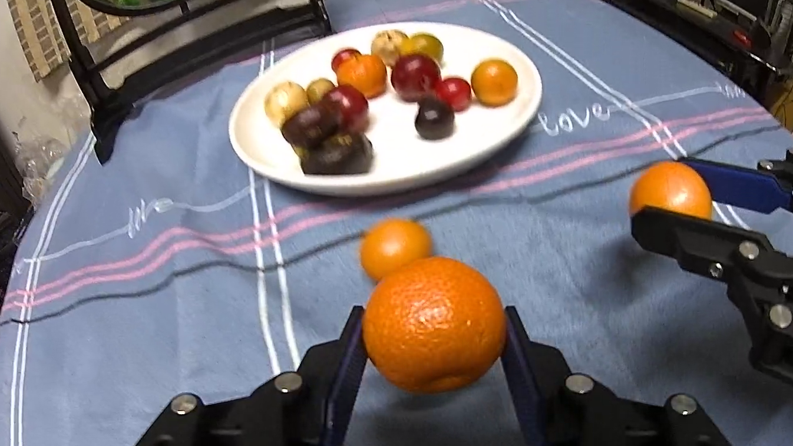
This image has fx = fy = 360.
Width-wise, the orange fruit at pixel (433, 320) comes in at 4 centimetres.
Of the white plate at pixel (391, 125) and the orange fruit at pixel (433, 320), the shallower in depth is the orange fruit.
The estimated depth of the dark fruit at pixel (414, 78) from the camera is 27 centimetres.
